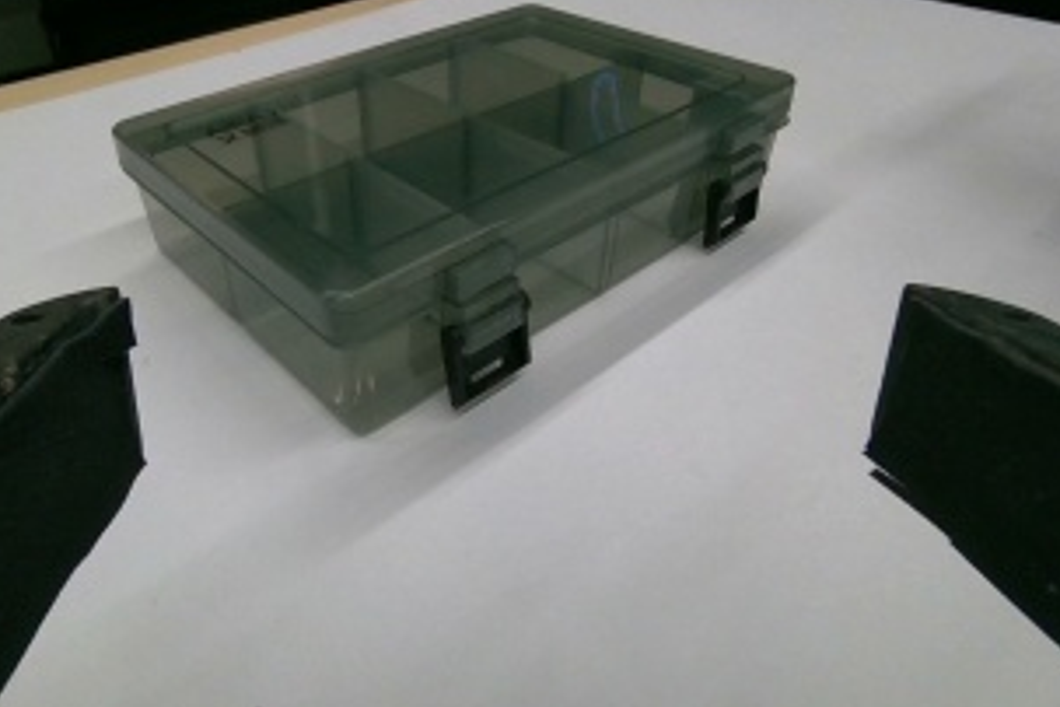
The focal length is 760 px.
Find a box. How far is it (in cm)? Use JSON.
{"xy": [411, 194], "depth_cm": 21.9}
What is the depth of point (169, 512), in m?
0.181
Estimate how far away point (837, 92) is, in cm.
38.4
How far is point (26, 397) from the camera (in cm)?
7.1
